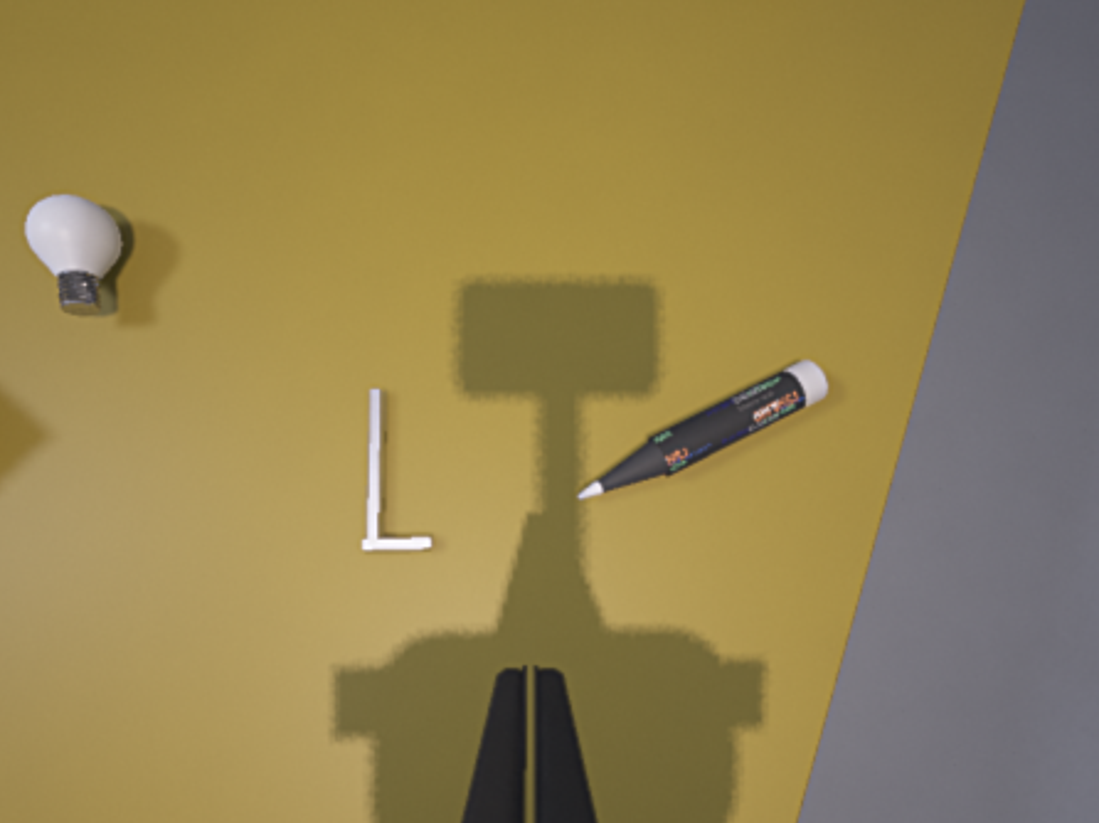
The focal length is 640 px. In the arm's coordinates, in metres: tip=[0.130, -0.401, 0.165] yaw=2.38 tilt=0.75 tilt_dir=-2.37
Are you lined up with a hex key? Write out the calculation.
Hex key: pixel (375, 489)
Where the gripper would land if lowered straight down: (517, 618)
Error right in the image ≈ -0.058 m
Error up in the image ≈ 0.052 m
Image right, in the arm's axes = (cos(yaw), sin(yaw)) = (cos(2.38), sin(2.38)) = (-0.724, 0.690)
Image up, in the arm's axes = (-sin(yaw), cos(yaw)) = (-0.690, -0.724)
Move = error right × image right + error up × image up = -0.058 × (-0.724, 0.690) + 0.052 × (-0.690, -0.724) = (0.006, -0.078) m
New position = tip + move = (0.130, -0.401) + (0.006, -0.078) = (0.136, -0.479) m
Length of the move = √(0.006² + (-0.078)²) = 0.078 m
Lined up (within 0.02 m)? 0.078 ≥ 0.02, so no
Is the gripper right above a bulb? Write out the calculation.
Bulb: pixel (75, 247)
Where the gripper would land if lowered straight down: (517, 618)
Error right in the image ≈ -0.174 m
Error up in the image ≈ 0.145 m
Image right, in the arm's axes = (cos(yaw), sin(yaw)) = (cos(2.38), sin(2.38)) = (-0.724, 0.690)
Image up, in the arm's axes = (-sin(yaw), cos(yaw)) = (-0.690, -0.724)
Move = error right × image right + error up × image up = -0.174 × (-0.724, 0.690) + 0.145 × (-0.690, -0.724) = (0.026, -0.225) m
New position = tip + move = (0.130, -0.401) + (0.026, -0.225) = (0.156, -0.626) m
Length of the move = √(0.026² + (-0.225)²) = 0.226 m
Lined up (within 0.02 m)? 0.226 ≥ 0.02, so no
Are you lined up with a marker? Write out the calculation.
Marker: pixel (718, 427)
Where the gripper would land if lowered straight down: (517, 618)
Error right in the image ≈ 0.082 m
Error up in the image ≈ 0.077 m
Image right, in the arm's axes = (cos(yaw), sin(yaw)) = (cos(2.38), sin(2.38)) = (-0.724, 0.690)
Image up, in the arm's axes = (-sin(yaw), cos(yaw)) = (-0.690, -0.724)
Move = error right × image right + error up × image up = 0.082 × (-0.724, 0.690) + 0.077 × (-0.690, -0.724) = (-0.112, 0.001) m
New position = tip + move = (0.130, -0.401) + (-0.112, 0.001) = (0.018, -0.400) m
Length of the move = √((-0.112)² + 0.001²) = 0.112 m
Lined up (within 0.02 m)? 0.112 ≥ 0.02, so no
